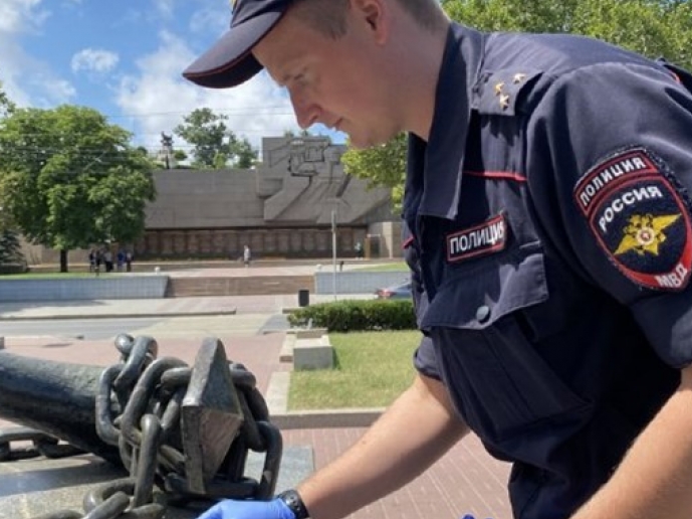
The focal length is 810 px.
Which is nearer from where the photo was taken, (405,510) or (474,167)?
(474,167)

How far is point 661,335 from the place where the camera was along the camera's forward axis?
0.97 m

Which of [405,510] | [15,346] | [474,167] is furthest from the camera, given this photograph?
[15,346]

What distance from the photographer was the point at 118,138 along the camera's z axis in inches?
1631

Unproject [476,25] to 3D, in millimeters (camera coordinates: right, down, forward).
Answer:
(3234, -5803, 20463)

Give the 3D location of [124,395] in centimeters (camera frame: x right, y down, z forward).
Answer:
(-61, 37, 220)

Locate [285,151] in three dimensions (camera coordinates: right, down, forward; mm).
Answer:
(-3597, -6420, 48347)

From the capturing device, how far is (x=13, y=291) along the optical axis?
26.9 meters

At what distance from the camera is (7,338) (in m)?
16.3

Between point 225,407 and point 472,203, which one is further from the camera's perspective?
point 225,407

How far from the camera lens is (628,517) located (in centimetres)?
98

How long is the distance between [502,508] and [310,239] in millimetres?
42352

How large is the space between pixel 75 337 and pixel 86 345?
1.90m

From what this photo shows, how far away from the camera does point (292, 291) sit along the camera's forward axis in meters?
29.2

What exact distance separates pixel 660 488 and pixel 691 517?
0.06 m

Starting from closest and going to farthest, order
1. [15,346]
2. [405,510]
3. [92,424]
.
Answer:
1. [92,424]
2. [405,510]
3. [15,346]

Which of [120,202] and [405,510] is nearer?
[405,510]

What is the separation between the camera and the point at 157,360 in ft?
7.04

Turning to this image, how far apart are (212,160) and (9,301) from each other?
5139 cm

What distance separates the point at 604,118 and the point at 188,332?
16.6m

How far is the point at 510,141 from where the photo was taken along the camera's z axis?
1091mm

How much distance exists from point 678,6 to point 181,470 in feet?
77.3

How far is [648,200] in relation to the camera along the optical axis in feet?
3.12
